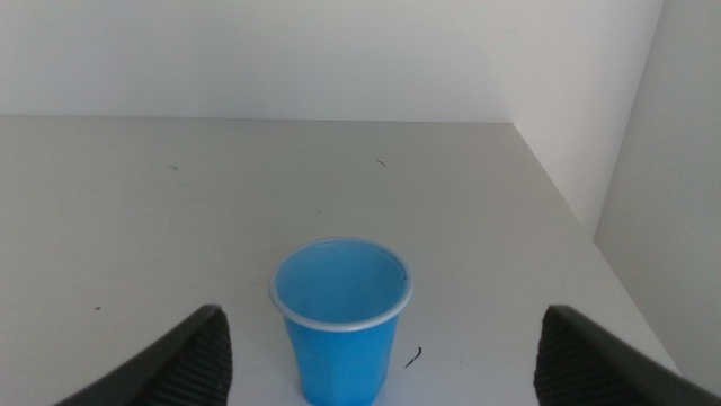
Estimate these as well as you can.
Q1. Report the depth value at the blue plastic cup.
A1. 290mm.

